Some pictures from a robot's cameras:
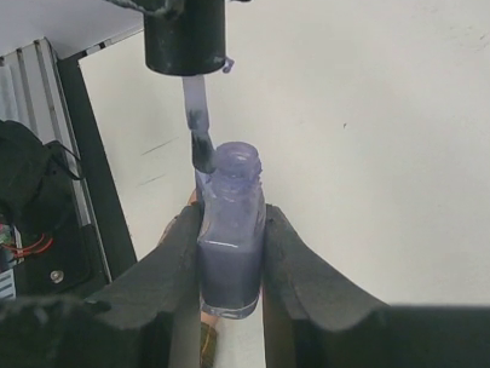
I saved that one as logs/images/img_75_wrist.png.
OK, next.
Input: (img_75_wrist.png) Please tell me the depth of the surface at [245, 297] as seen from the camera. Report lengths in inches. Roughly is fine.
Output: 5
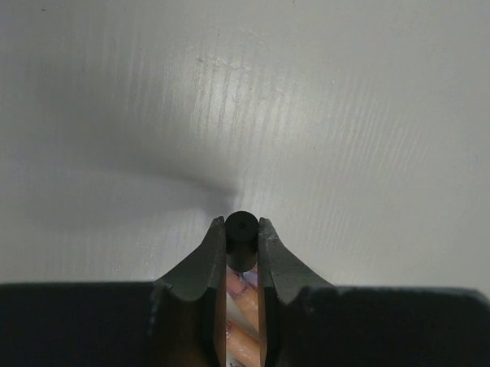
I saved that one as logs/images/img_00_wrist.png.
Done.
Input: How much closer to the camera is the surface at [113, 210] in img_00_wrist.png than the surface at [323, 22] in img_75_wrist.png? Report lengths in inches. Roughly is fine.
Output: 19
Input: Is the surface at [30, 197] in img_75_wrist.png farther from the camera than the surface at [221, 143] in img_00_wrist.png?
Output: Yes
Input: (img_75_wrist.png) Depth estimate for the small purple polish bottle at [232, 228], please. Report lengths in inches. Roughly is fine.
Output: 5
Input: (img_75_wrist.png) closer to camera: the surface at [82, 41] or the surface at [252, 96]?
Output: surface at [252, 96]
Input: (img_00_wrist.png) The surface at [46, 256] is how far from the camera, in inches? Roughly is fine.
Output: 6
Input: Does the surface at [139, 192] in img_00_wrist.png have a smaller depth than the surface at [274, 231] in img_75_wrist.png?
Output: No
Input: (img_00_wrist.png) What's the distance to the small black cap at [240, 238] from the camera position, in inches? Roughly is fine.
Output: 5
